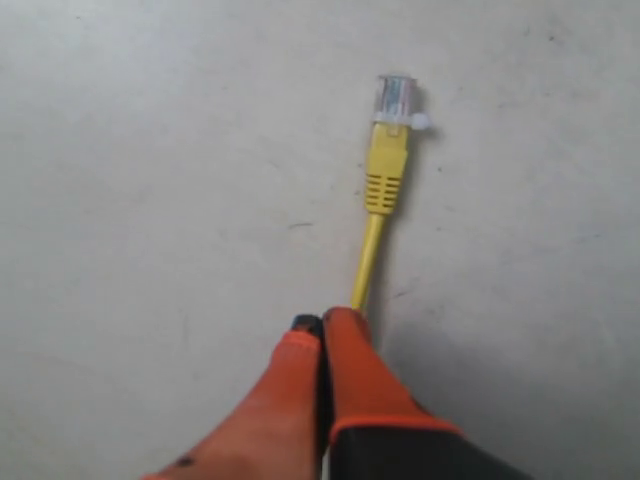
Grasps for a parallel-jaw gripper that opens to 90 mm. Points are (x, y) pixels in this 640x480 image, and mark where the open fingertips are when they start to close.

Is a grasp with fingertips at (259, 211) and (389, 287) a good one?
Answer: No

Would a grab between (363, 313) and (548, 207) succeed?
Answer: No

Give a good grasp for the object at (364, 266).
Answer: [[324, 179], [431, 206]]

